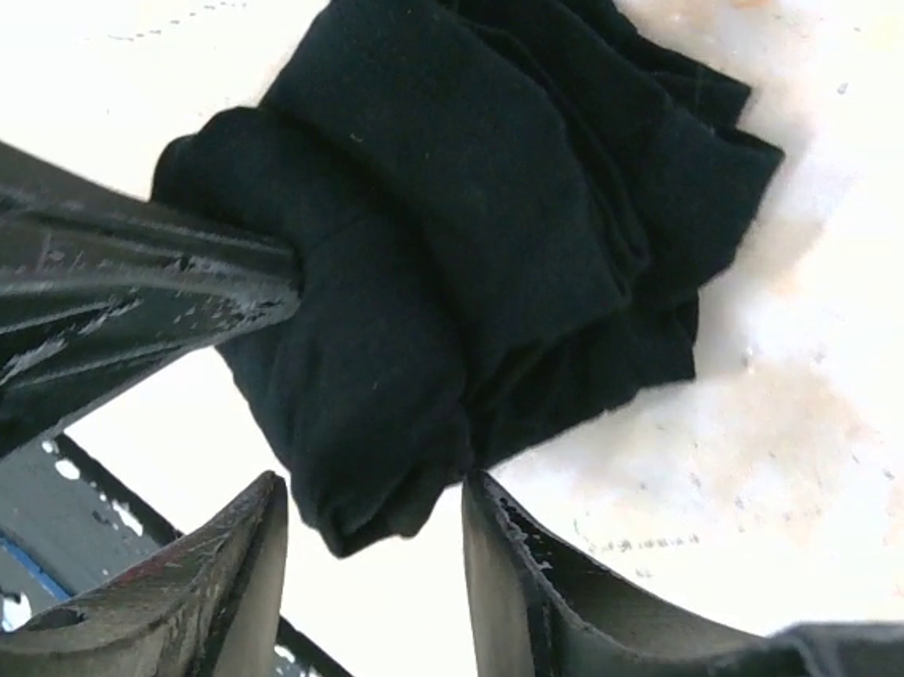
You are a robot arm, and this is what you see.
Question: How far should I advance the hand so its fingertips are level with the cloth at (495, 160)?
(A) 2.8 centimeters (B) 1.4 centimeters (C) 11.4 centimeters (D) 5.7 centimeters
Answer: (A) 2.8 centimeters

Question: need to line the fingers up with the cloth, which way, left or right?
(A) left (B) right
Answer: (B) right

